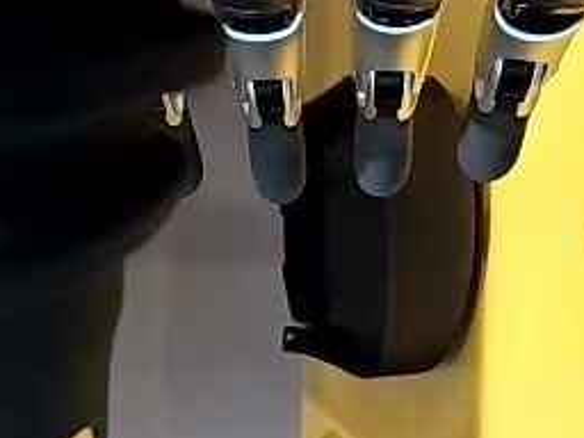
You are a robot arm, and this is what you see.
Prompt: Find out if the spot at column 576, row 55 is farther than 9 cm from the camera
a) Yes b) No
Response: a) Yes

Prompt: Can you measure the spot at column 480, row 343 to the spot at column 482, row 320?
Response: 1.0 cm.

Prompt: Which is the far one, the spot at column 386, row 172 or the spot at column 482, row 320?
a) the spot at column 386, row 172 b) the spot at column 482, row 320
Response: b) the spot at column 482, row 320

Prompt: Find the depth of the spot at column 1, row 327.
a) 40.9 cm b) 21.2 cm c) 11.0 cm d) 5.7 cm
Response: d) 5.7 cm

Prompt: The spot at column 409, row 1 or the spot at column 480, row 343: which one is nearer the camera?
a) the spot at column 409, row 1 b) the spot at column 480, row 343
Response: a) the spot at column 409, row 1

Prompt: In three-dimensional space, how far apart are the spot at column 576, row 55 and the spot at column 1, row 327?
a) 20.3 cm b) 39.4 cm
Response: a) 20.3 cm

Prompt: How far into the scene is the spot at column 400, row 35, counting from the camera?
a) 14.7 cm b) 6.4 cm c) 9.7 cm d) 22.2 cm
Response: a) 14.7 cm

